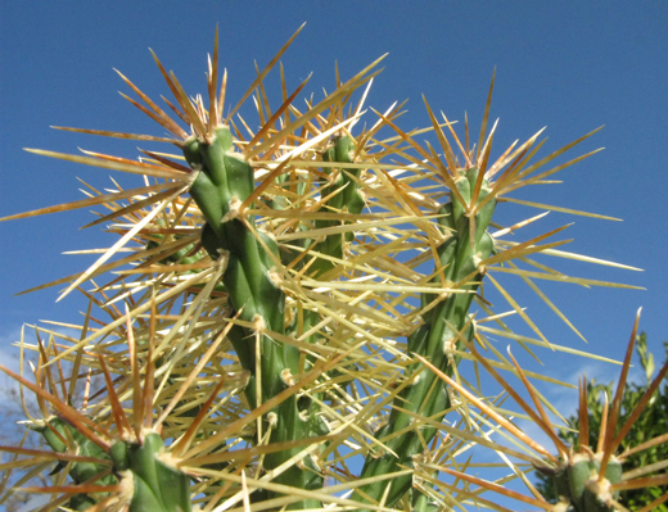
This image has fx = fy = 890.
The scene depth at the cactus segment @ (251, 293) is 30.1 cm.
